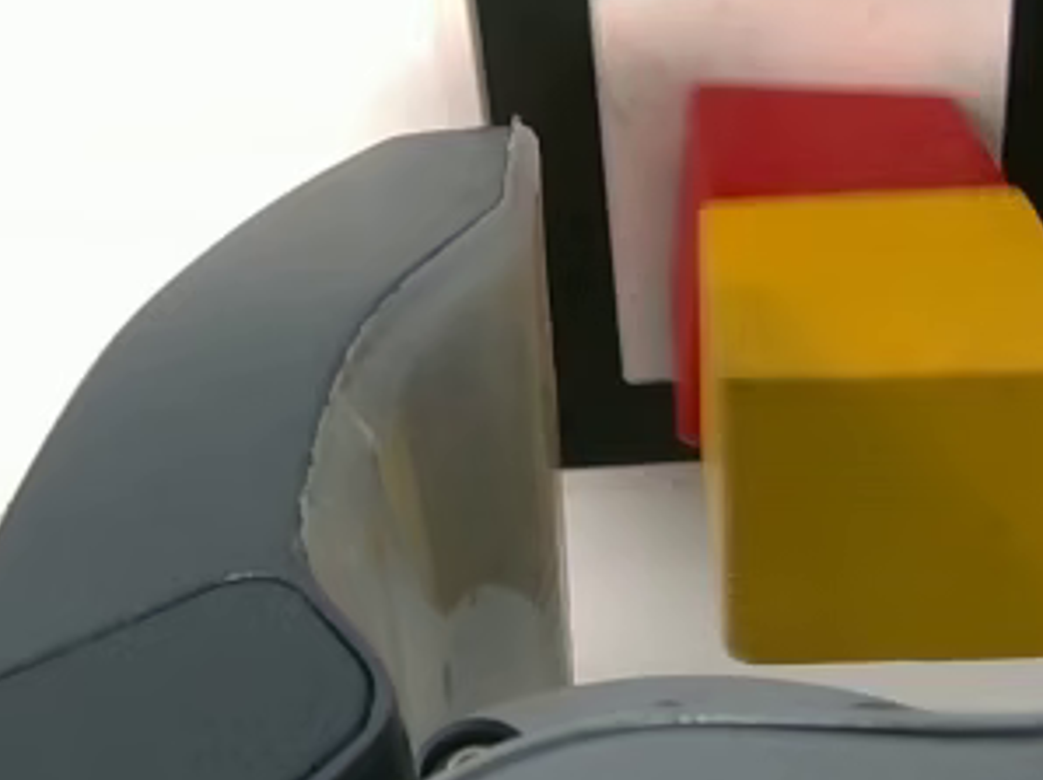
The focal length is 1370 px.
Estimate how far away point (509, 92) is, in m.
0.210
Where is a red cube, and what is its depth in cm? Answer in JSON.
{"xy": [834, 148], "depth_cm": 18.9}
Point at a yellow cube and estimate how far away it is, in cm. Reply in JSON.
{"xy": [897, 428], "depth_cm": 14.3}
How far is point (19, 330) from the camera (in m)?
0.236
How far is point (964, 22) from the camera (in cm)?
20.1
